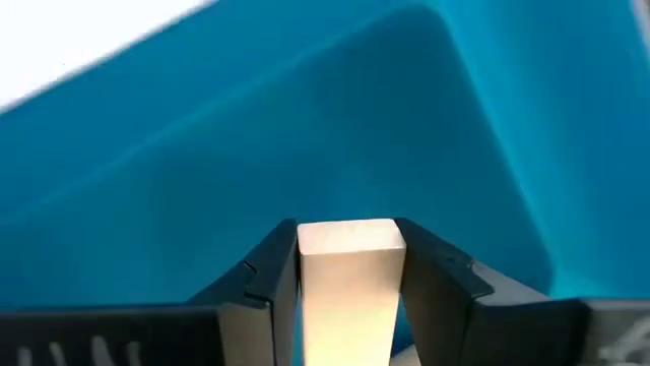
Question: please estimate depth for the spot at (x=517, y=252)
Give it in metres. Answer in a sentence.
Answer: The spot at (x=517, y=252) has a depth from the camera of 0.16m.

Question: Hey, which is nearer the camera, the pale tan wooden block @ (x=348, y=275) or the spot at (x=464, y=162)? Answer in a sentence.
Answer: Between the pale tan wooden block @ (x=348, y=275) and the spot at (x=464, y=162), the one closer to the camera is the pale tan wooden block @ (x=348, y=275).

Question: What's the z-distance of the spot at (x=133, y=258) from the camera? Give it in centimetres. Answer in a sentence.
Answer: The z-distance from the camera to the spot at (x=133, y=258) is 14cm.

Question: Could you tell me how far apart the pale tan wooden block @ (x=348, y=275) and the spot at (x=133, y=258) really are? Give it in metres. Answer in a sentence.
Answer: The straight-line distance between the pale tan wooden block @ (x=348, y=275) and the spot at (x=133, y=258) is 0.11m.

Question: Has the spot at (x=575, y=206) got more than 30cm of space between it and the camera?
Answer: no

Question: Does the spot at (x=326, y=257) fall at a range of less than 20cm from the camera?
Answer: yes

